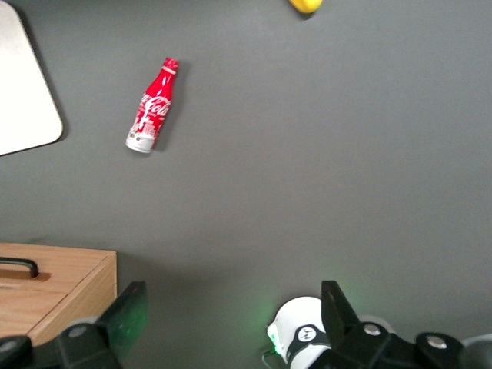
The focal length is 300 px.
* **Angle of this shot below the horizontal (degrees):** 76
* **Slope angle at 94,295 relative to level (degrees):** 89
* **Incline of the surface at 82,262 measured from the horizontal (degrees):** 89
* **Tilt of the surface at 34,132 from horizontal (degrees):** 2
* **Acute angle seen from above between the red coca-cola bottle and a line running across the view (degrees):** 64
